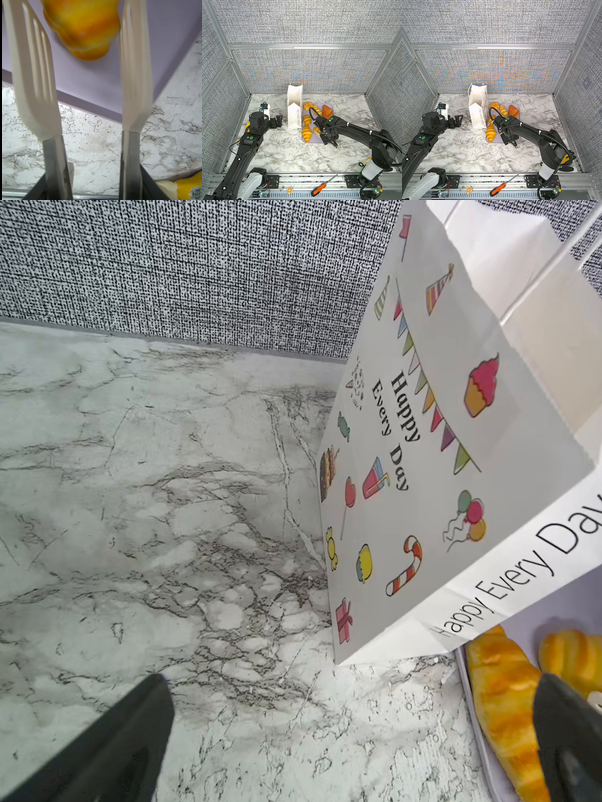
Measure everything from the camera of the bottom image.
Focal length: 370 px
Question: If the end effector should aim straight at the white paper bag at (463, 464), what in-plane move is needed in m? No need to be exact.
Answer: right by 0.05 metres / up by 0.02 metres

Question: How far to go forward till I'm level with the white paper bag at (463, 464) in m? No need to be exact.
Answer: 0.09 metres

